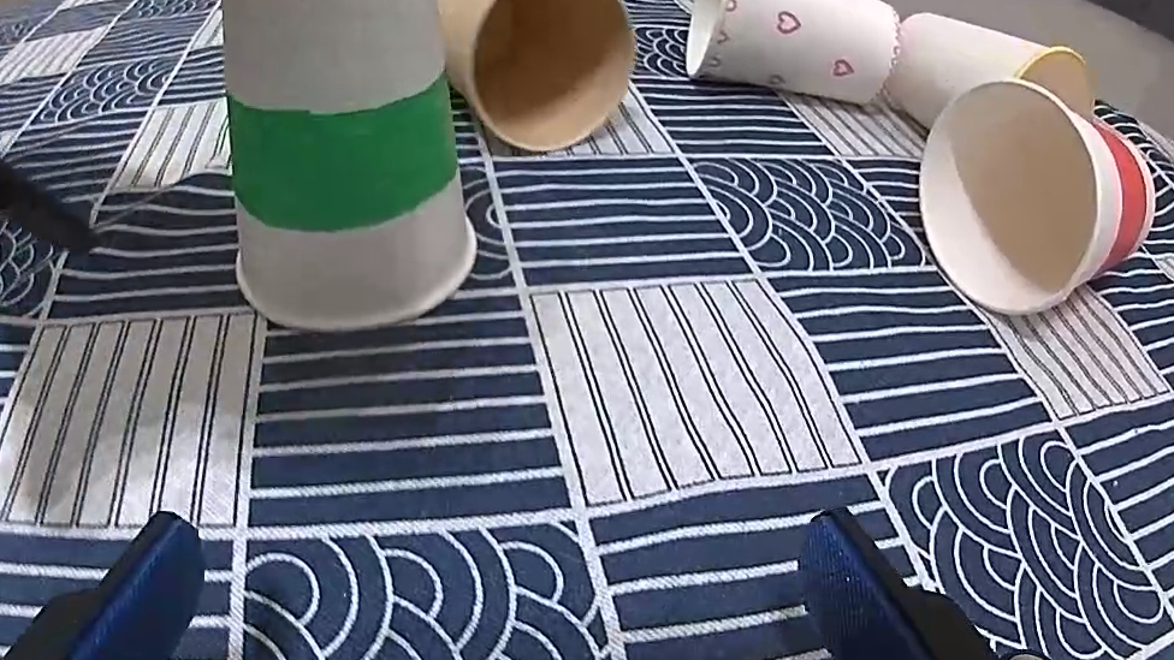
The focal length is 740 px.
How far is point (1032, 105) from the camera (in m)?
0.176
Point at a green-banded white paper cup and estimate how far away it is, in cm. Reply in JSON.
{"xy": [356, 235], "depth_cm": 18.0}
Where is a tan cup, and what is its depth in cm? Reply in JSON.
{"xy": [537, 40], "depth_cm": 28.4}
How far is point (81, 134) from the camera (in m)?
0.289
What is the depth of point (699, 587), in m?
0.137
